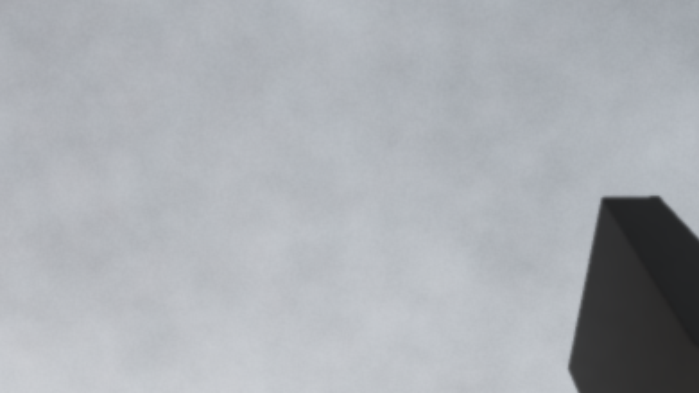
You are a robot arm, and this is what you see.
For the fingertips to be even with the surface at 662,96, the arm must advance 18.2 cm.
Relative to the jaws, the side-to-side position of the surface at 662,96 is 12.9 cm right.
